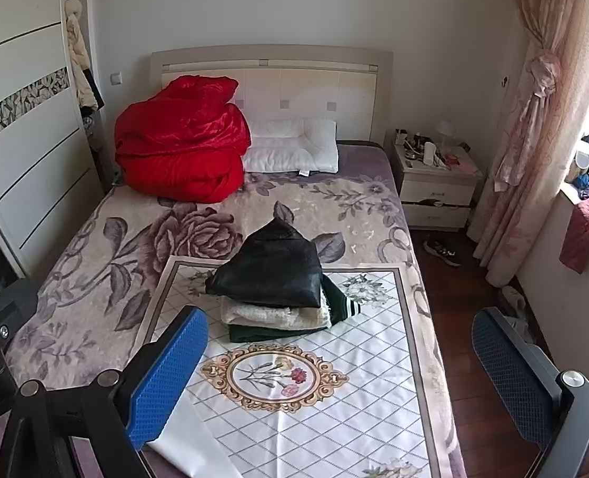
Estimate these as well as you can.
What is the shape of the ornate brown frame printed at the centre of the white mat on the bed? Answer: Approximately oval
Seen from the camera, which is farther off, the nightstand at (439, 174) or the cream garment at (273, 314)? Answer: The nightstand is the more distant one.
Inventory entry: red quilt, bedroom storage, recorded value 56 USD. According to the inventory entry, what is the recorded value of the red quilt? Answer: 56 USD
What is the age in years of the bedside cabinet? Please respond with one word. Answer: Unknown
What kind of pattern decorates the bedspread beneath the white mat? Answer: Large flowers and leaves
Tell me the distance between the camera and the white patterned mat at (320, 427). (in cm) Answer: Close to 78 cm.
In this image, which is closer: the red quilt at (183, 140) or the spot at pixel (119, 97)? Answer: The red quilt at (183, 140) is the nearer one.
